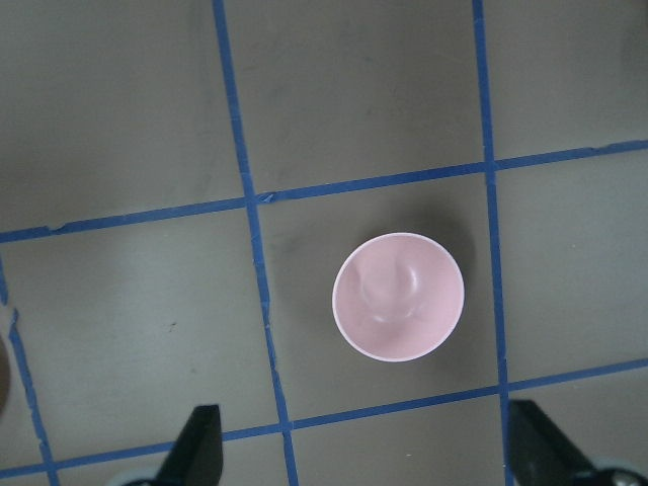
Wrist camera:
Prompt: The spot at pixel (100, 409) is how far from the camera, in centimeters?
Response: 47.3 cm

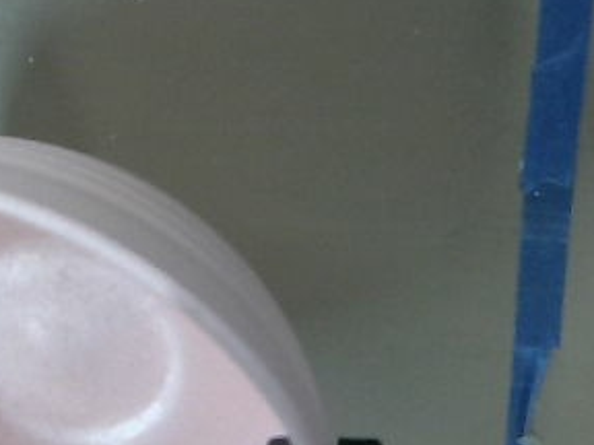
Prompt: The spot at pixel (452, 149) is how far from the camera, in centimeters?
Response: 19.8 cm

